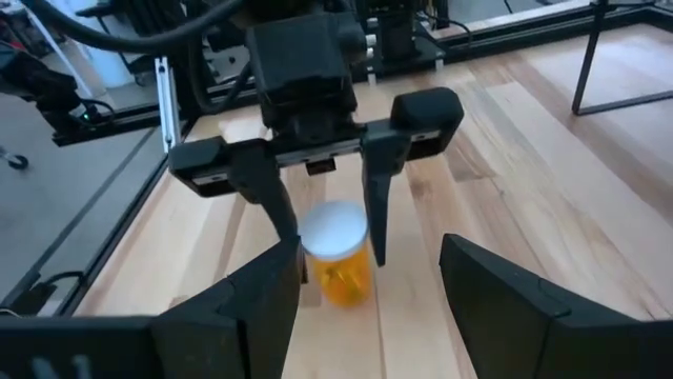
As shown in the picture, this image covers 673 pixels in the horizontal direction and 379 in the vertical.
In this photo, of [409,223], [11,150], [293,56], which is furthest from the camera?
[11,150]

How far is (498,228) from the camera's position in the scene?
0.278 metres

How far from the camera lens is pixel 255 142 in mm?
212

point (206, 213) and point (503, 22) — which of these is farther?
point (503, 22)

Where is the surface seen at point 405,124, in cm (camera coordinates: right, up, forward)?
(4.1, 4.2, 21.9)

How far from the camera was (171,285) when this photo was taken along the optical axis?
30.7 cm

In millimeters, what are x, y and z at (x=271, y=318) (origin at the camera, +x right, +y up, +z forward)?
(-15, -28, 74)

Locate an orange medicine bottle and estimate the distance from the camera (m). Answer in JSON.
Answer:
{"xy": [339, 267], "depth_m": 0.213}

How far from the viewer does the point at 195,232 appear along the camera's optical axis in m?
0.360

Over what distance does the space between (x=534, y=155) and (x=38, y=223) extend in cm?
268.5

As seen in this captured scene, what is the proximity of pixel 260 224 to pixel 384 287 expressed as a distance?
150 mm

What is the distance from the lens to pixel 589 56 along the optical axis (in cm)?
33.8

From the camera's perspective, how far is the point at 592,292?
22.2cm

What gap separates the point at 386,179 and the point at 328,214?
0.046 m

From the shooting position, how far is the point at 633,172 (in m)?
0.294

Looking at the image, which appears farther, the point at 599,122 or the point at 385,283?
the point at 599,122

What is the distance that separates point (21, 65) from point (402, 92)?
0.610 meters

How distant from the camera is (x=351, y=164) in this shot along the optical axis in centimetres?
39.4
